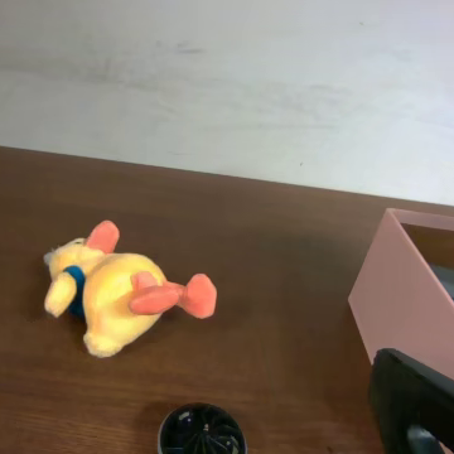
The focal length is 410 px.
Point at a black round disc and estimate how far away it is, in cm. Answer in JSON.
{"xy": [198, 429], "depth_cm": 24.2}
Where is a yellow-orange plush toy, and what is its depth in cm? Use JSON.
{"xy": [111, 288], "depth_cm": 29.8}
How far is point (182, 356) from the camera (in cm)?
31.7
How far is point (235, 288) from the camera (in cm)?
39.4
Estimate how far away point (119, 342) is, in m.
0.30
